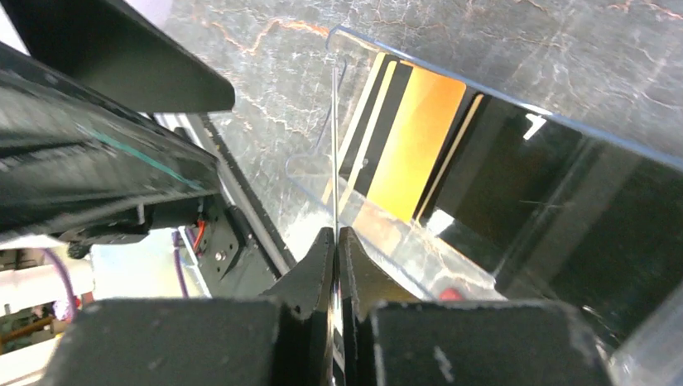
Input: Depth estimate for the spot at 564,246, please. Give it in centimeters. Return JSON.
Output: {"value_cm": 16.2}
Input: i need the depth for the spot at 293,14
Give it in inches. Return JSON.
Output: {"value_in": 12.1}
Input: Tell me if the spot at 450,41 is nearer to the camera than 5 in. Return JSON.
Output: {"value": false}
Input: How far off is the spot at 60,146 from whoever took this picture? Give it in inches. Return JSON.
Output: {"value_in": 3.9}
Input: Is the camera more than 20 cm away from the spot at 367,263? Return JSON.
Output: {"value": false}
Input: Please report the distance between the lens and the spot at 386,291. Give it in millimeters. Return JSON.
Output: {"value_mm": 83}
